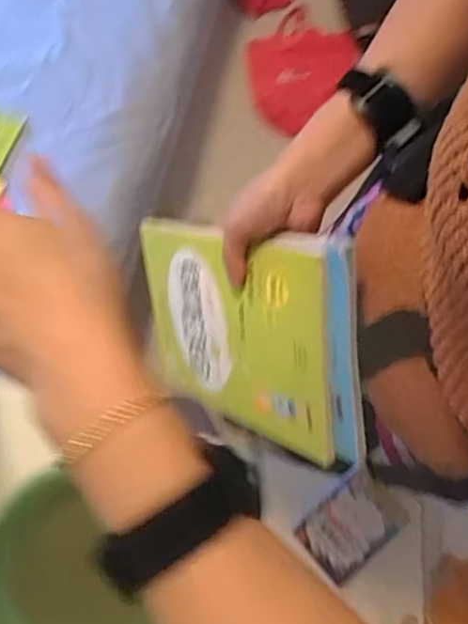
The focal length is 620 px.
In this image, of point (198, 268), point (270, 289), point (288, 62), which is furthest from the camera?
point (288, 62)

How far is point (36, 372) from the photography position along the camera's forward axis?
0.24 metres

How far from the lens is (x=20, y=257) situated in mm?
246

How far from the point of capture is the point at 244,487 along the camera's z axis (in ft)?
0.83

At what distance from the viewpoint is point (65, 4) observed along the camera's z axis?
4.328 ft

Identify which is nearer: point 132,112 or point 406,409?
point 406,409

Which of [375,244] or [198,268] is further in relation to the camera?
[198,268]

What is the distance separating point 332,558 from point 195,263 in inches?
20.73

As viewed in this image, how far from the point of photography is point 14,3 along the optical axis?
4.131 feet

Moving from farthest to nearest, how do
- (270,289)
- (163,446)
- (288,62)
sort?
(288,62)
(270,289)
(163,446)

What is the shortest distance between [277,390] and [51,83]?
1.07 meters

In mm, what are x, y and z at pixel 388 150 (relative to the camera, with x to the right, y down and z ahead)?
(112, -116, 439)

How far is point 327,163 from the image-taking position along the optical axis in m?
0.44

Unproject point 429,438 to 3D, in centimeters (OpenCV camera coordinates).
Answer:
(14.1, 9.0, 44.7)

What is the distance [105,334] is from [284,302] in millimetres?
250

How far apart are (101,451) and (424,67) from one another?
34.6cm

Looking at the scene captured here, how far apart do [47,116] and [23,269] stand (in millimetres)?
1170

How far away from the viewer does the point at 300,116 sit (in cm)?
161.2

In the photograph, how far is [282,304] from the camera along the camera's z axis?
0.47 meters

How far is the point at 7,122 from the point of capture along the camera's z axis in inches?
49.29

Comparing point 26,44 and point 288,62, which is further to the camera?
point 288,62

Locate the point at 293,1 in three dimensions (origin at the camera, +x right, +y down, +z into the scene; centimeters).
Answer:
(17.0, -88.7, 171.3)

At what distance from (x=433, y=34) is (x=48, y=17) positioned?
3.693 feet
